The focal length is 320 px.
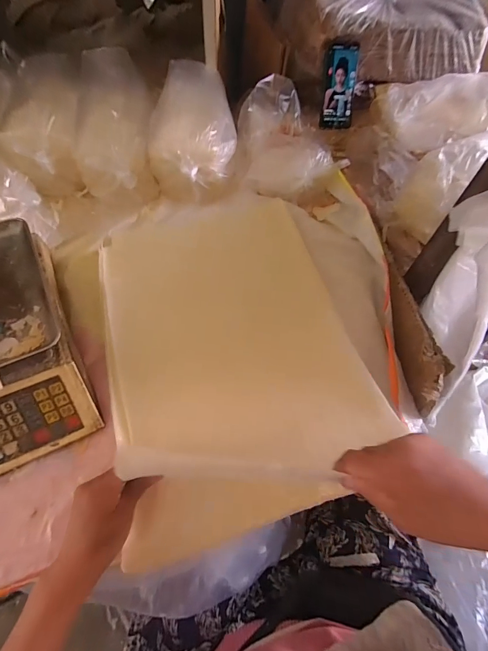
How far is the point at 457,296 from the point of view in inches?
16.74

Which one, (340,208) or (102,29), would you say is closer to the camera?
(340,208)

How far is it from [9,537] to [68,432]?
122mm

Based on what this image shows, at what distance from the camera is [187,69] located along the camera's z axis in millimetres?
693

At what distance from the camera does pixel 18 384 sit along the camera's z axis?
15.17 inches

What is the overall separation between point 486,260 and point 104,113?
0.645 meters

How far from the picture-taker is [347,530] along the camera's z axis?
458mm

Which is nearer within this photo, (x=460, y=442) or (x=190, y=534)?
(x=190, y=534)

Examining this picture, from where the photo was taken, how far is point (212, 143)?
1.888ft

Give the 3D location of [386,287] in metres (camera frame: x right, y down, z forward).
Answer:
(0.220, -0.059, 0.495)

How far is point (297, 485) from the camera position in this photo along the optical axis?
369 mm

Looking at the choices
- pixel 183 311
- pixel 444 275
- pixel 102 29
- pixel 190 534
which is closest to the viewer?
pixel 190 534

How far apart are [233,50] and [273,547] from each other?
1.284 meters

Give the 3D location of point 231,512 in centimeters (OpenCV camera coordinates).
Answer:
(-1.4, 21.4, 36.6)

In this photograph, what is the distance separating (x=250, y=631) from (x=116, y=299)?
18.60 inches

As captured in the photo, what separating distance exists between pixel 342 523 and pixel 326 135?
0.784 meters

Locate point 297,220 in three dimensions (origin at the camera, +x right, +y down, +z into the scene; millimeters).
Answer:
(103, -200, 614)

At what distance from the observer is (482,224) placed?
0.337 meters

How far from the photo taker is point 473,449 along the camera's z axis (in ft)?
2.108

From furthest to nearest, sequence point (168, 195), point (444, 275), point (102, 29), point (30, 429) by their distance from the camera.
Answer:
point (102, 29) > point (168, 195) > point (444, 275) > point (30, 429)

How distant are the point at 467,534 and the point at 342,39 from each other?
2.932 ft

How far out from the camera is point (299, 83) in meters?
0.770

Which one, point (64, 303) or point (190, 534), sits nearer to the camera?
point (190, 534)
